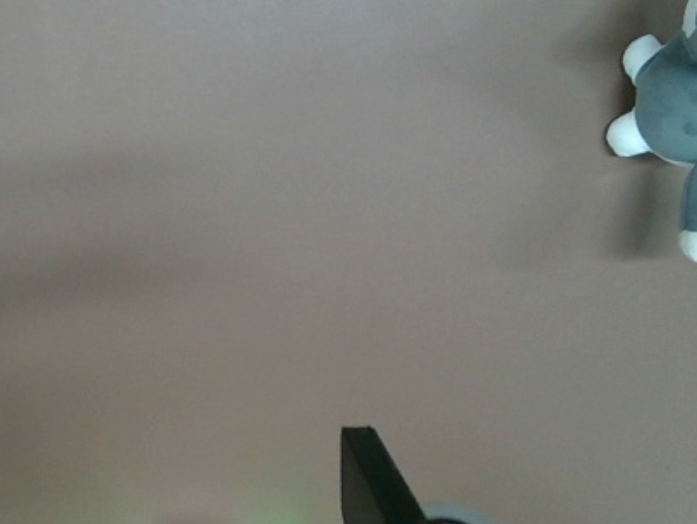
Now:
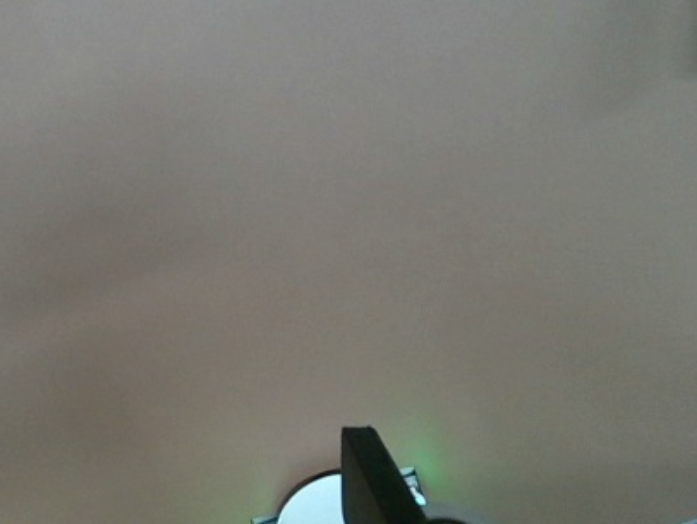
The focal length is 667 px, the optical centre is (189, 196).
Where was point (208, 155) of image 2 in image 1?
[161, 204]
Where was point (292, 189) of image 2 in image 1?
[229, 258]
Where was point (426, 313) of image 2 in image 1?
[322, 407]
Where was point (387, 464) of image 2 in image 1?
on the gripper
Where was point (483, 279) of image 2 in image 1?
[381, 389]
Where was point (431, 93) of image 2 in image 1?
[375, 206]
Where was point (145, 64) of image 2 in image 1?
[127, 106]
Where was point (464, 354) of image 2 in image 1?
hidden
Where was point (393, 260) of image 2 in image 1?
[304, 349]
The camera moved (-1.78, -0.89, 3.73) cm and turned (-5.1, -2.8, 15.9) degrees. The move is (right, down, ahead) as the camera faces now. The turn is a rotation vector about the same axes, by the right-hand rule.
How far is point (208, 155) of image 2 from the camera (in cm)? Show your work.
Same point in image 1: (161, 204)
Lens distortion: small
Corrected for the turn = (161, 204) rotated by (5.1, 2.8, -15.9) degrees = (188, 148)
Parallax in x = 188 - 208 = -20 px
Pixels from centre = 188 - 189 = -1 px
Depth = (focal length · move right - pixels from centre · move ahead) / parallax = (667 · (-1.78) - (-1) · 3.73) / (-20) = (-1187.26 - (-3.73)) / (-20) = -1183.53 / (-20) = 59.2 cm
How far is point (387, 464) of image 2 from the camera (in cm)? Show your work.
Same point in image 1: it moves with the camera, so can't triangulate
Depth by eye ≈ 12.9 cm
